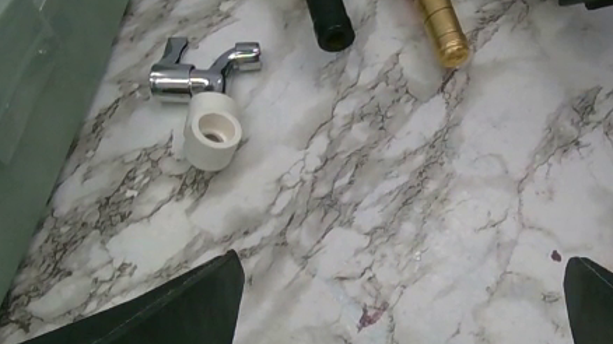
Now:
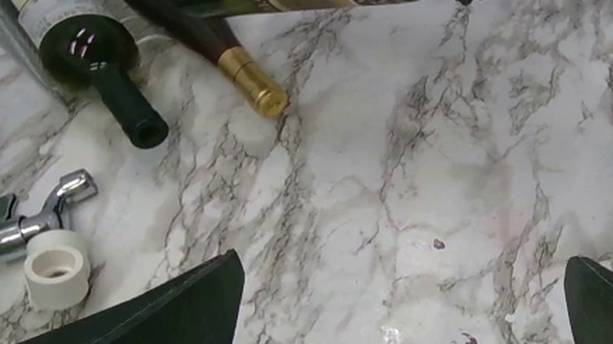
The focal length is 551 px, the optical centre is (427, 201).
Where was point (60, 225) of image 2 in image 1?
[223, 89]
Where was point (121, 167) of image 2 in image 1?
[288, 54]
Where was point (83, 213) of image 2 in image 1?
[242, 83]
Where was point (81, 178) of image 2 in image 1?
[254, 51]
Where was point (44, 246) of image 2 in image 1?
[211, 107]
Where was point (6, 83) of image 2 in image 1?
out of view
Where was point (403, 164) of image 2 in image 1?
[550, 164]
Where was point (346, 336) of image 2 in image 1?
[443, 304]
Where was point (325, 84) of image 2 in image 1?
[502, 54]
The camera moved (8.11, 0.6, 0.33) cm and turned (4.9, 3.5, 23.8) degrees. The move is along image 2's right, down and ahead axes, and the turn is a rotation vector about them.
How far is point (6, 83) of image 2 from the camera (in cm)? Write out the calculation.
Same point in image 1: out of view, so can't triangulate
Estimated depth ≈ 51.0 cm
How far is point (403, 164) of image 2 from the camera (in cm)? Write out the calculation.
Same point in image 1: (550, 164)
Lens distortion: small
Corrected for the turn = (550, 164) rotated by (-4.9, -3.5, -23.8) degrees = (500, 171)
Parallax in x = 500 − 403 = 97 px
Pixels from centre = 500 − 427 = 73 px
Depth = (focal length × move right − pixels from centre × move ahead) / parallax = (551 × 8.11 − 73 × 0.33) / 97 = (4468.61 − 24.09) / 97 = 4444.52 / 97 = 45.8 cm
